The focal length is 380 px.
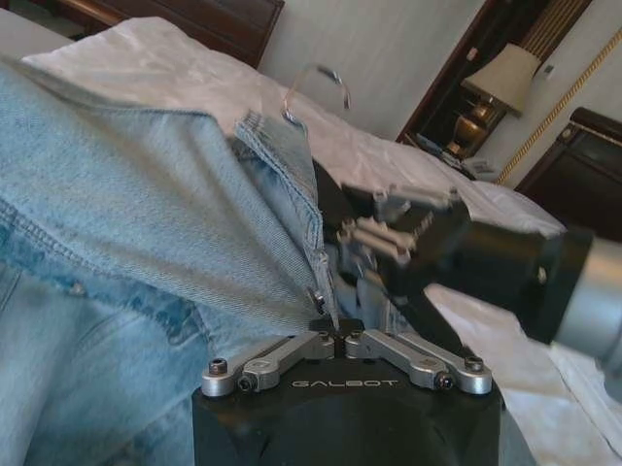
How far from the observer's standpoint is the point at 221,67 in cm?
130.1

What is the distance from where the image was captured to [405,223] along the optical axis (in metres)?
0.281

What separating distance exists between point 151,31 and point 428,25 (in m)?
2.897

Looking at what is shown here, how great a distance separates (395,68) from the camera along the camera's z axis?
137.80 inches

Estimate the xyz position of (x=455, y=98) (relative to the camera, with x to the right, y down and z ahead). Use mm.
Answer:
(1325, -1289, 3528)

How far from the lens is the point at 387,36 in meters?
3.345

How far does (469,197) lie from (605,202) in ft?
3.112

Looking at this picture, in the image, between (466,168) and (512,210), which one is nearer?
(512,210)

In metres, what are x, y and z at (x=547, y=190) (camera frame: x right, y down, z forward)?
(1.301, -0.260, 2.102)

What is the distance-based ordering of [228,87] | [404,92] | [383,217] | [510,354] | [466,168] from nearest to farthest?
[383,217] → [510,354] → [228,87] → [466,168] → [404,92]

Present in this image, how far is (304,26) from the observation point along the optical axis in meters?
3.214

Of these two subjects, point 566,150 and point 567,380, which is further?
point 566,150

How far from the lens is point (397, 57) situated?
3454 mm

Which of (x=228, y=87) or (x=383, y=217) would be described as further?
(x=228, y=87)

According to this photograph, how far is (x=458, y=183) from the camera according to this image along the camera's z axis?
4.845 feet

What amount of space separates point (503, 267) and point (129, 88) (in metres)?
0.812

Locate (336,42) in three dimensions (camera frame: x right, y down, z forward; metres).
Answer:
(0.215, -1.700, 3.315)

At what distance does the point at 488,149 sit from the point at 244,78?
1.991 m

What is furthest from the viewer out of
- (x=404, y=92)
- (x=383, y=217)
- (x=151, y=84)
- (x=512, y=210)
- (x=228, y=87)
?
(x=404, y=92)

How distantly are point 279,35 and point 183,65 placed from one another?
241.6cm

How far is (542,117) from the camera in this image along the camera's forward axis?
232.6 centimetres

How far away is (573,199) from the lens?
1950mm

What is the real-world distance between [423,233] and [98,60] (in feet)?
2.812
